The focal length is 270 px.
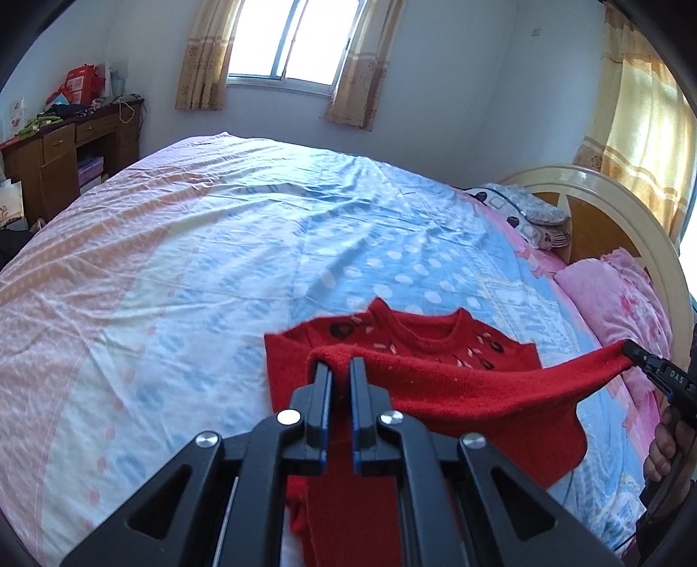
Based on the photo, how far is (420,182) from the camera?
3.674 feet

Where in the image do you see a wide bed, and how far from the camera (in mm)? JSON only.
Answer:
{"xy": [217, 244], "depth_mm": 381}

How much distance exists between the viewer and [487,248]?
68.8cm

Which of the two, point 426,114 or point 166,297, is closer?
point 166,297

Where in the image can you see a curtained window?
[292,39]

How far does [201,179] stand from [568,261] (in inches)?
61.63

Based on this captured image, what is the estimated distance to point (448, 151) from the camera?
1.87 metres

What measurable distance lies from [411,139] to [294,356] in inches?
83.28

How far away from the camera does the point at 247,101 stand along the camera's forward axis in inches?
59.56

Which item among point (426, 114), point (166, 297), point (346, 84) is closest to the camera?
point (166, 297)

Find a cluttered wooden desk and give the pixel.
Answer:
(70, 144)

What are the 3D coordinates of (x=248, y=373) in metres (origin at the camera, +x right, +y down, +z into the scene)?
(-0.090, 0.074, 0.244)

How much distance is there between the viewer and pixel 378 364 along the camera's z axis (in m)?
0.13

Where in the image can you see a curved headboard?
[610,204]

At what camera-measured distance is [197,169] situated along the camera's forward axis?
59.3cm

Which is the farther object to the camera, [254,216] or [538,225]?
[538,225]

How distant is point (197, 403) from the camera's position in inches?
7.97

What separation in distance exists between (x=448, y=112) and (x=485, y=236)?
63.15 inches

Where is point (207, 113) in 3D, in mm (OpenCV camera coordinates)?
(-1023, -1406, 1496)

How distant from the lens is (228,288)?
12.57 inches

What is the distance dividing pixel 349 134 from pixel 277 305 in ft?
6.30
